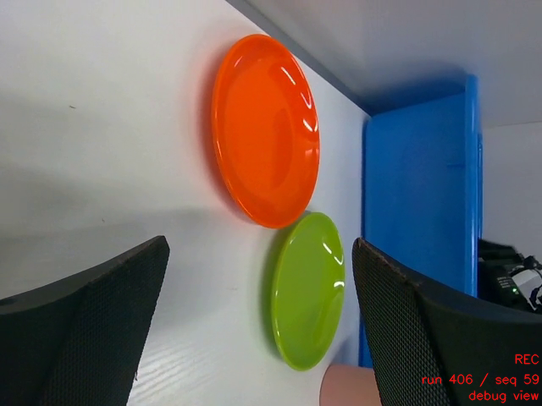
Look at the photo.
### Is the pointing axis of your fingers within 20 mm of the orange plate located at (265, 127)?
nope

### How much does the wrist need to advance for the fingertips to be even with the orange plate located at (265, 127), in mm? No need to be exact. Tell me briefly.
Looks like 143 mm.

